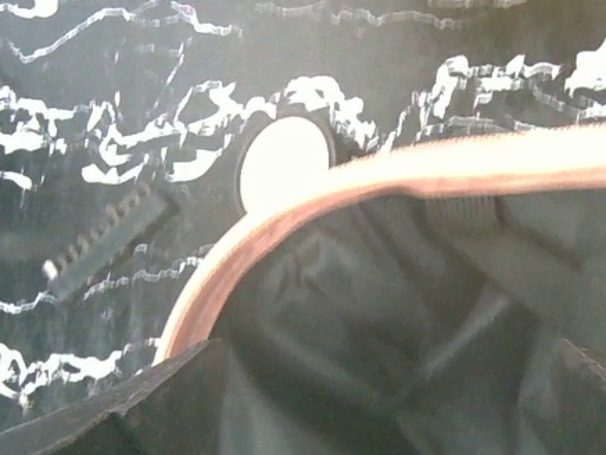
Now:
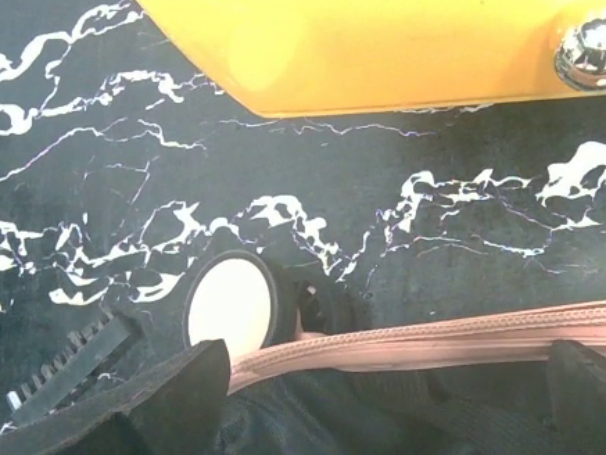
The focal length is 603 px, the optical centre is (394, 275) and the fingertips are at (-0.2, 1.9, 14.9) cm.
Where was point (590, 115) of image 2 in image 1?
out of view
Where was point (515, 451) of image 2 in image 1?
[551, 296]
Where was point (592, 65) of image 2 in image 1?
out of view
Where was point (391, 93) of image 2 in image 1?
out of view
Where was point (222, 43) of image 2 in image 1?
out of view
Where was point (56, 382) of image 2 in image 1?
[93, 252]
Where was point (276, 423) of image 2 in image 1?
[347, 250]
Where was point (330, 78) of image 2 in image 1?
out of view
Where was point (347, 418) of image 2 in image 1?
[411, 247]
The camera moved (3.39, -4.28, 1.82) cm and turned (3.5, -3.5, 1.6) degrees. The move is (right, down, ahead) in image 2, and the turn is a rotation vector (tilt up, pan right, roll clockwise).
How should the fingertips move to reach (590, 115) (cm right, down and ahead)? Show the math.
Same point in image 1: out of view, so can't triangulate
Depth by eye ≈ 27.7 cm
Right of the camera = (x - centre x) * depth / focal length = (590 - 394) * 27.7 / 603 = 9.0 cm
Down from the camera = (y - centre y) * depth / focal length = (115 - 275) * 27.7 / 603 = -7.3 cm
From the fingertips = (right, down, depth) - fingertips = (9.0, -7.3, 27.7) - (-0.2, 1.9, 14.9) = (9.2, -9.2, 12.8) cm
Would closing now pinch that exact spot? no
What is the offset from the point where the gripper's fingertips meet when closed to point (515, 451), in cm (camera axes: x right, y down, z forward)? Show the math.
Same point in image 1: (551, 296)
Lens distortion: small
With the camera's turn undone = (551, 296) rotated by (-3.5, 3.5, -1.6) degrees = (593, 329)
Parallax in y = 329 - 451 = -122 px
Pixels from centre = 329 - 275 = 54 px
Depth = (focal length * move down - pixels from centre * move ahead) / parallax = (603 * (-4.28) - 54 * 1.82) / (-122) = (-2580.84 - 98.28) / (-122) = -2679.12 / (-122) = 22.0 cm
Right of the camera = (x - centre x) * depth / focal length = (515 - 394) * 22.0 / 603 = 4.4 cm
Down from the camera = (y - centre y) * depth / focal length = (451 - 275) * 22.0 / 603 = 6.4 cm
From the fingertips = (right, down, depth) - fingertips = (4.4, 6.4, 22.0) - (-0.2, 1.9, 14.9) = (4.6, 4.5, 7.1) cm
Would closing now pinch that exact spot? no
